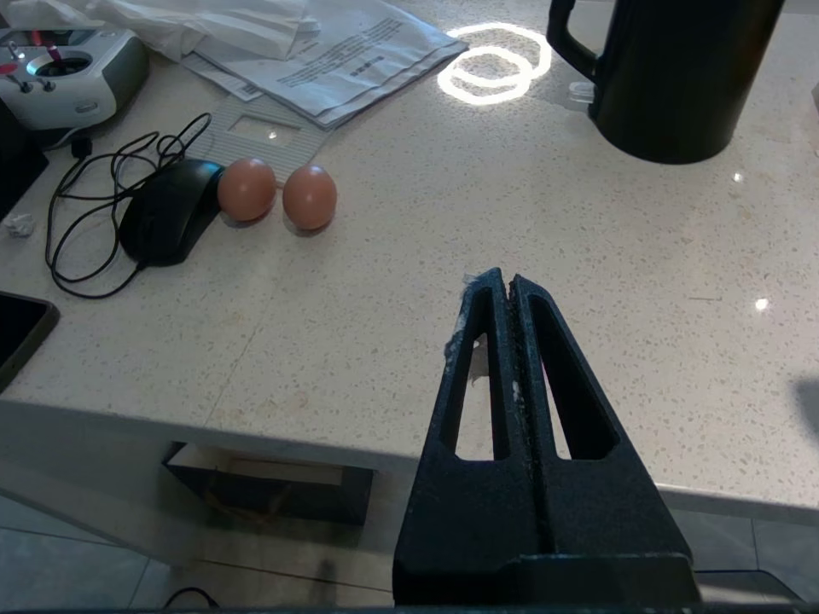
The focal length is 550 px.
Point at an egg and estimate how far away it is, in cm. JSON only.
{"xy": [308, 186], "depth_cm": 45.0}
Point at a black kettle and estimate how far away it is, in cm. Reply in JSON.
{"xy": [672, 71], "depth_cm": 45.2}
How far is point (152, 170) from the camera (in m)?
0.515
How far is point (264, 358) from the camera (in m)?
0.404
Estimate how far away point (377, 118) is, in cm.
56.2
